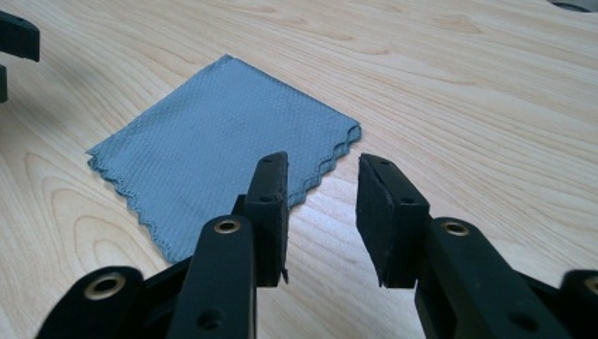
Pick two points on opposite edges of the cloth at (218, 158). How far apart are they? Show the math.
Real span ~ 12.7 cm
Edge pixels: (138, 216), (307, 96)
Span in pixels = sqrt((307 - 138)**2 + (216 - 96)**2) = 207 px
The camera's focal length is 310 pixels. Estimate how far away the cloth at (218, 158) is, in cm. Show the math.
Distance = focal length * real span / span in pixels = 310 * 12.7 / 207 = 19.0 cm
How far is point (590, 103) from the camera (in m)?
0.19
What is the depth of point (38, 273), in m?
0.15
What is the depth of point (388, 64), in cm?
22.4
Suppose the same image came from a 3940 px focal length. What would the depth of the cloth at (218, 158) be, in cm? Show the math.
Distance = focal length * real span / span in pixels = 3940 * 12.7 / 207 = 241.7 cm
